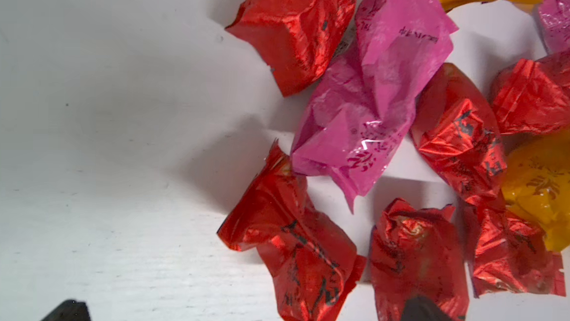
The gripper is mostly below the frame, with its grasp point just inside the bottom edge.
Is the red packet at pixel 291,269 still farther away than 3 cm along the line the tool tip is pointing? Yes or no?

Yes.

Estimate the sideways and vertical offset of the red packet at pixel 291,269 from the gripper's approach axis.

Move the gripper 20 mm to the right and 43 mm down.

